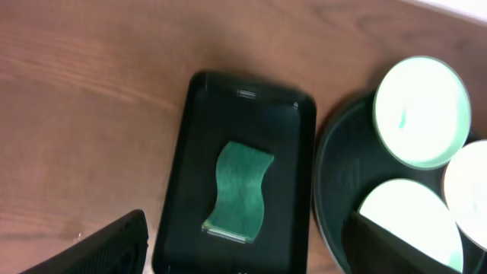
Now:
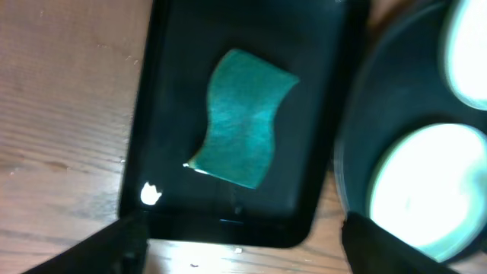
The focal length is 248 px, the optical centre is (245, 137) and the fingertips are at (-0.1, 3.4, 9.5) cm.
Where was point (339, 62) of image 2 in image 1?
[302, 143]
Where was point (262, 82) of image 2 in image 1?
[251, 161]
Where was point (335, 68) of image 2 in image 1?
[300, 148]
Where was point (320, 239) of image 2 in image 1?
out of view
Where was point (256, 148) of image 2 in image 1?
[252, 207]
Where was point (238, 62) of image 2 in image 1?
[233, 149]
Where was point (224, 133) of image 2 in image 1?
[228, 198]
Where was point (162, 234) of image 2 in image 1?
out of view
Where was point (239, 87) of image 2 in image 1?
[235, 166]
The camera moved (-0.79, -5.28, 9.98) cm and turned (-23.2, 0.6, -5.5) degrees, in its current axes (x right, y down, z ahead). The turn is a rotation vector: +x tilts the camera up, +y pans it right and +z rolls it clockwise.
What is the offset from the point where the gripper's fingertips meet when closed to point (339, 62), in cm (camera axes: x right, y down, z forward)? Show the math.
Match in image 1: (302, 143)
Lens distortion: small
Corrected for the turn = (302, 143) rotated by (23.2, -0.6, 5.5) degrees = (307, 44)
Parallax in x = 307 − 339 = -32 px
Pixels from centre = 307 − 245 = 62 px
Depth = (focal length × move right − pixels from centre × move ahead) / parallax = (248 × (-0.79) − 62 × 9.98) / (-32) = (-195.92 − 618.76) / (-32) = -814.68 / (-32) = 25.5 cm
Right of the camera ≈ 9.8 cm
Down from the camera ≈ -7.8 cm
From the fingertips = (right, down, depth) − fingertips = (9.8, -7.8, 25.5) − (-0.1, 3.4, 9.5) = (9.9, -11.2, 16.0) cm
Between the fingers? no
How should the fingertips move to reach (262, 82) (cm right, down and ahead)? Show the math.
Match in image 1: (251, 161)
Lens distortion: small
Corrected for the turn = (251, 161) rotated by (23.2, -0.6, 5.5) degrees = (251, 59)
Parallax in y = 59 − 82 = -23 px
Pixels from centre = 59 − 137 = -78 px
Depth = (focal length × move down − pixels from centre × move ahead) / parallax = (248 × (-5.28) − (-78) × 9.98) / (-23) = (-1309.44 − (-778.44)) / (-23) = -531 / (-23) = 23.1 cm
Right of the camera = (x − centre x) × depth / focal length = (262 − 245) × 23.1 / 248 = 1.6 cm
Down from the camera = (y − centre y) × depth / focal length = (82 − 137) × 23.1 / 248 = -5.1 cm
From the fingertips = (right, down, depth) − fingertips = (1.6, -5.1, 23.1) − (-0.1, 3.4, 9.5) = (1.7, -8.5, 13.6) cm
Between the fingers? no
